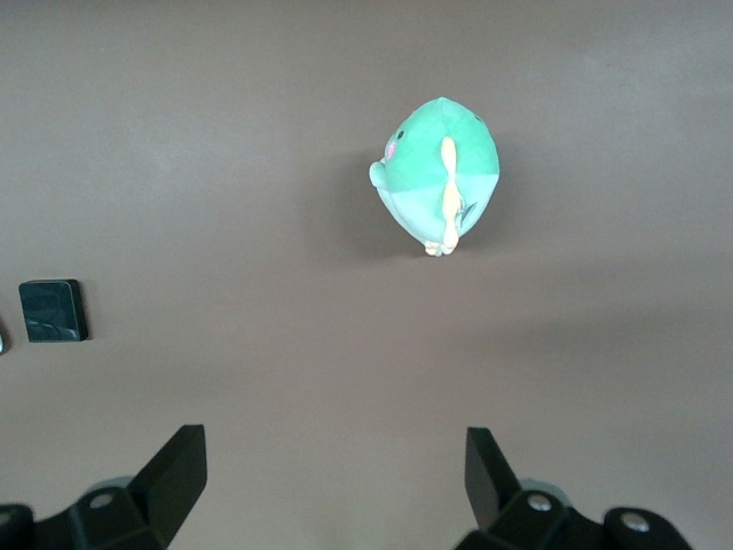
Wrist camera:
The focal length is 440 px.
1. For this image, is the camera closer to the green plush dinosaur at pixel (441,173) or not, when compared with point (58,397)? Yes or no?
yes
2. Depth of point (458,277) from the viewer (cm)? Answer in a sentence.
Along the camera's viewing axis, point (458,277) is 56.9 centimetres out.
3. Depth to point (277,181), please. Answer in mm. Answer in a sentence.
The estimated depth of point (277,181) from the camera is 554 millimetres.
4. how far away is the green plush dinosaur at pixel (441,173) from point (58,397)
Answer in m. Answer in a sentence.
The straight-line distance between point (58,397) and the green plush dinosaur at pixel (441,173) is 0.618 metres.
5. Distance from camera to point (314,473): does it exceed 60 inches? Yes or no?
no
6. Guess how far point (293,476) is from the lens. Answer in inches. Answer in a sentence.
The distance from the camera to point (293,476) is 24.9 inches.
